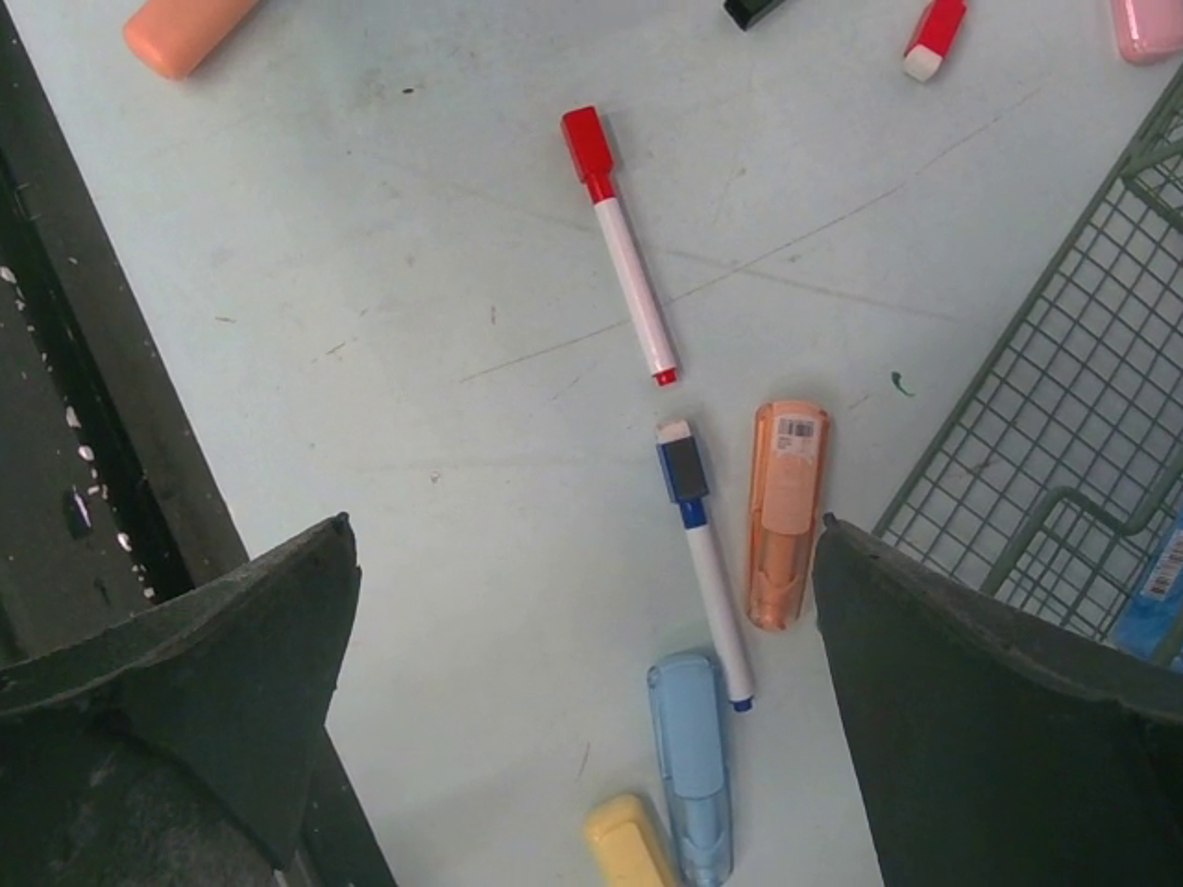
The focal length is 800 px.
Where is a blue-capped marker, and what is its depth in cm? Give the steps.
Position in the image: (675, 438)
Endpoints: (670, 421), (748, 708)
Apparent size = √((748 - 670)² + (708 - 421)²) = 297 px
Actual size ≈ 11.1 cm
Depth = focal length × actual size / apparent size = 800 × 11.1 / 297 = 29.9 cm
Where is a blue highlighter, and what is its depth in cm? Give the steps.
Position in the image: (681, 679)
Endpoints: (661, 774), (726, 765)
Apparent size = √((726 - 661)² + (774 - 765)²) = 66 px
Actual size ≈ 2.3 cm
Depth = focal length × actual size / apparent size = 800 × 2.3 / 66 = 27.9 cm
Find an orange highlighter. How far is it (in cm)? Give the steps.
Position in the image: (790, 420)
Endpoints: (778, 631), (793, 401)
Apparent size = √((793 - 778)² + (631 - 401)²) = 230 px
Actual size ≈ 8.5 cm
Depth = focal length × actual size / apparent size = 800 × 8.5 / 230 = 29.6 cm
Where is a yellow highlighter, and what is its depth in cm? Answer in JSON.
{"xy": [621, 830], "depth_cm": 28.3}
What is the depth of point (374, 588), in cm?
28.8
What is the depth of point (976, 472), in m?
0.314
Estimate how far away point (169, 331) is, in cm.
28.1
